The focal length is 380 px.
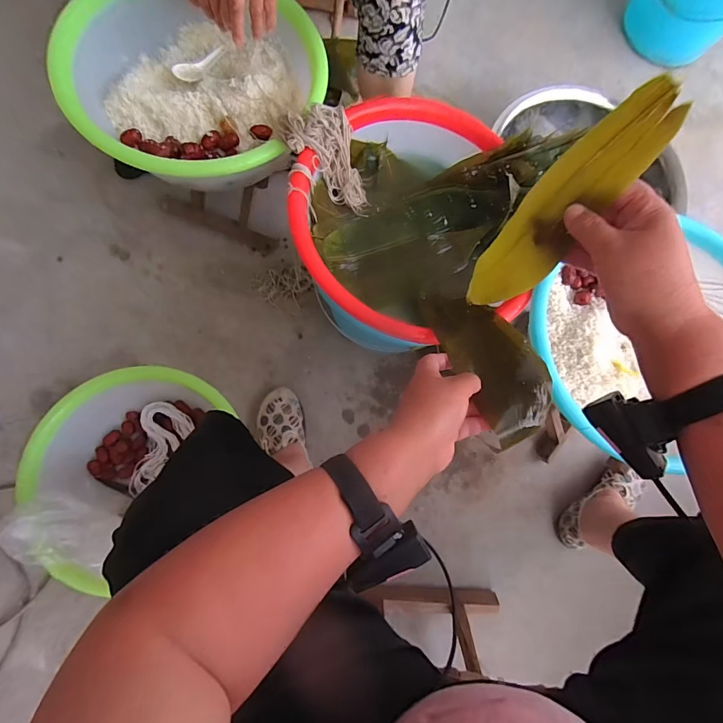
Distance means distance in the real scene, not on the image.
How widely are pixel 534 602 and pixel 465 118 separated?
88.1 centimetres

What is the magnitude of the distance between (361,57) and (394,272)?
1.239ft

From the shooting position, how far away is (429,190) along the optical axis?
0.61 meters

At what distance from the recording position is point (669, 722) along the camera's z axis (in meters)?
0.37

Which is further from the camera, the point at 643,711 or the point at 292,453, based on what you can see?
the point at 292,453

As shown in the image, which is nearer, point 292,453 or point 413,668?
point 413,668

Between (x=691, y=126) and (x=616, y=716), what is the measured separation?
138.8cm

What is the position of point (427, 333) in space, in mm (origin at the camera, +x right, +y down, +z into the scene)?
(84, -35, 484)

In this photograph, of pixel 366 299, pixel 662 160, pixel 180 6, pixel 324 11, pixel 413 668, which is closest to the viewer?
pixel 413 668

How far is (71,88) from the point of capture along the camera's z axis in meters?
0.55

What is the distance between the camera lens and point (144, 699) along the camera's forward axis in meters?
0.19

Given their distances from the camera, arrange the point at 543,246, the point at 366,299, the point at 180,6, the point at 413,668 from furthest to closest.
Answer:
the point at 180,6, the point at 366,299, the point at 413,668, the point at 543,246

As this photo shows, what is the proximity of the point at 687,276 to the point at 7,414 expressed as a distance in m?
1.08

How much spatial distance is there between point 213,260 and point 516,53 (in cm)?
103.7

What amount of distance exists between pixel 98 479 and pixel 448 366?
72.1 cm

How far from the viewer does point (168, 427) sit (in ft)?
2.52

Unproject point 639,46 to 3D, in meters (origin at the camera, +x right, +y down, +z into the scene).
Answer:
(0.791, -0.897, 1.088)

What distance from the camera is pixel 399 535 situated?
0.32 metres

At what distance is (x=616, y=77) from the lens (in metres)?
1.08

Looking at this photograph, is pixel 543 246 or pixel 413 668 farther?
pixel 413 668

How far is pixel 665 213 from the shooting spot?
28.8 cm

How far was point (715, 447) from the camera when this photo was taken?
0.27 meters

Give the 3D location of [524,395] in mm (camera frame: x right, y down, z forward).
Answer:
(164, 34, 385)
